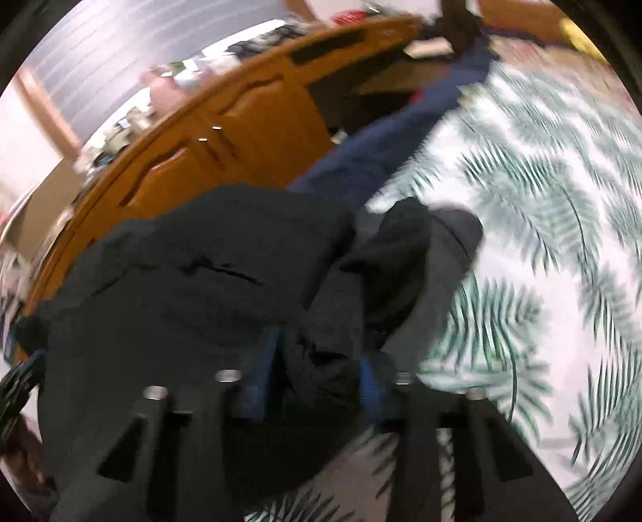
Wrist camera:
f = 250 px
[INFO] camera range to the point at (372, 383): 8 cm
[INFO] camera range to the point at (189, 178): 63 cm
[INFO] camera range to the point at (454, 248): 15 cm
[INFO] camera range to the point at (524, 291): 14 cm
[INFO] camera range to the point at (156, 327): 12 cm
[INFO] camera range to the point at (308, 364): 10 cm
